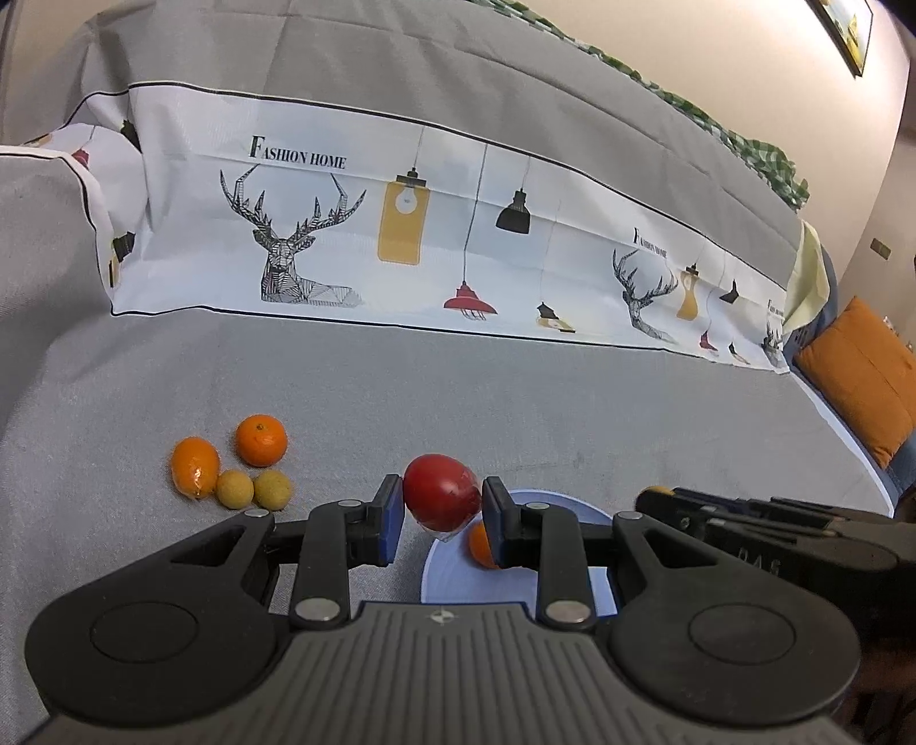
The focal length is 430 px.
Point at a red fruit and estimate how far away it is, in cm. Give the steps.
Position in the image: (440, 487)
Endpoints: (411, 463), (469, 520)
Apparent span = √((469 - 411)² + (520 - 463)²) = 81 px
Real span ≈ 2.9 cm
Distance from the camera = focal length · real span / apparent span = 430 · 2.9 / 81 = 15.4 cm
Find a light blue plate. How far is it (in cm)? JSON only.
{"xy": [453, 577], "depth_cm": 26.3}
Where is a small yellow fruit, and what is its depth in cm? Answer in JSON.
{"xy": [233, 485], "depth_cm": 24.2}
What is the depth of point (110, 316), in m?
0.33
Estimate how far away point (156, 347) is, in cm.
32.4
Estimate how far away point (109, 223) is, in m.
0.29
